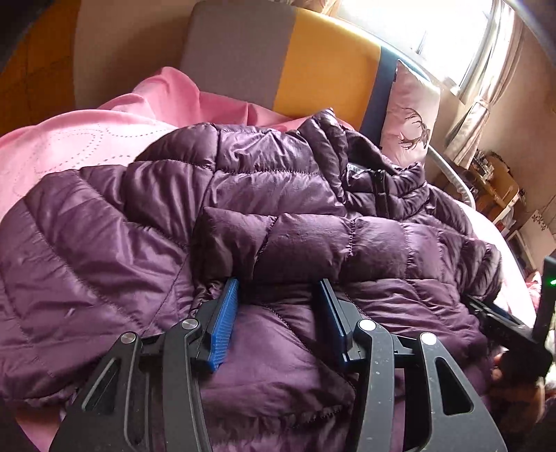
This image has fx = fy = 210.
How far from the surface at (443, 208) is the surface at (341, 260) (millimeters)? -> 208 mm
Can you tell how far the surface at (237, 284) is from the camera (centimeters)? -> 11.3 cm
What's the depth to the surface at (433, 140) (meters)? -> 1.153 m
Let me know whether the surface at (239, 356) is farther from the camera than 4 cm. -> yes
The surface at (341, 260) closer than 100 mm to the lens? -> no
